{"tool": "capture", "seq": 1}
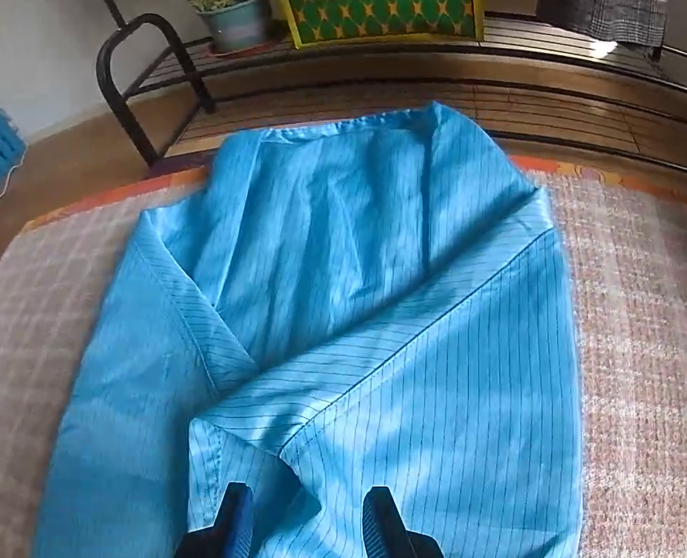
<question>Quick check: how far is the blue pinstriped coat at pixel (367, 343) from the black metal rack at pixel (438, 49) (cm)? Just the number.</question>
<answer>68.2</answer>
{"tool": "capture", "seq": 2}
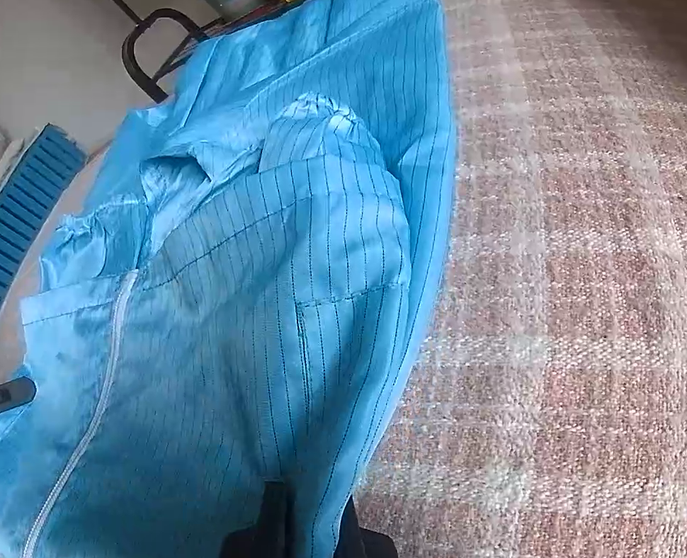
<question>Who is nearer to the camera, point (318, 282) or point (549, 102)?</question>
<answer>point (318, 282)</answer>
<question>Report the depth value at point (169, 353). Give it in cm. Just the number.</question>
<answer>17.1</answer>
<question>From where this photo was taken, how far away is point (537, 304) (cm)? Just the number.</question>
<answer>13.8</answer>
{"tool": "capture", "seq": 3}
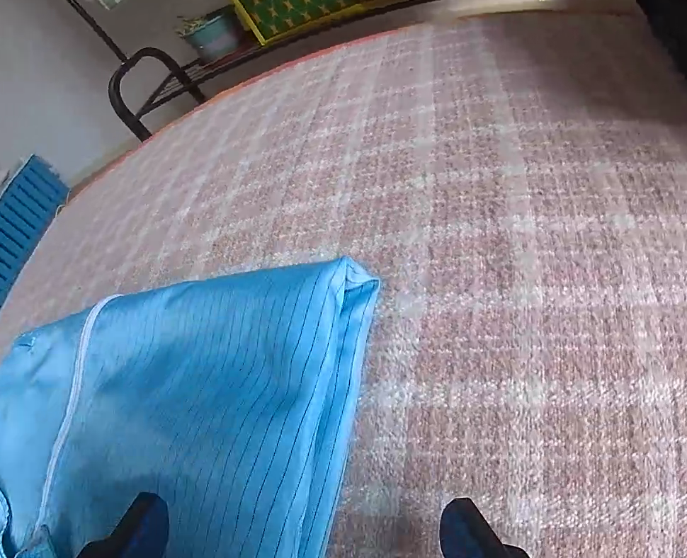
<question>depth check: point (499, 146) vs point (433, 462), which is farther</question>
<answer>point (499, 146)</answer>
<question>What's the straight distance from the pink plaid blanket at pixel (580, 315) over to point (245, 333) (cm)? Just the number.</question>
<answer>13.2</answer>
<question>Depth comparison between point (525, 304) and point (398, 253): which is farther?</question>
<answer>point (398, 253)</answer>
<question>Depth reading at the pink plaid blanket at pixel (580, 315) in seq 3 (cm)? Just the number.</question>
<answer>14.3</answer>
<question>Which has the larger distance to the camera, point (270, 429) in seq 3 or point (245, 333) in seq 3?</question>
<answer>point (245, 333) in seq 3</answer>
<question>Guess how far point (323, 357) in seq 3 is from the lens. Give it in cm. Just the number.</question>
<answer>15.7</answer>
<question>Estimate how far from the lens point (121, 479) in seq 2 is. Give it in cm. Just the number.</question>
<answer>14.8</answer>
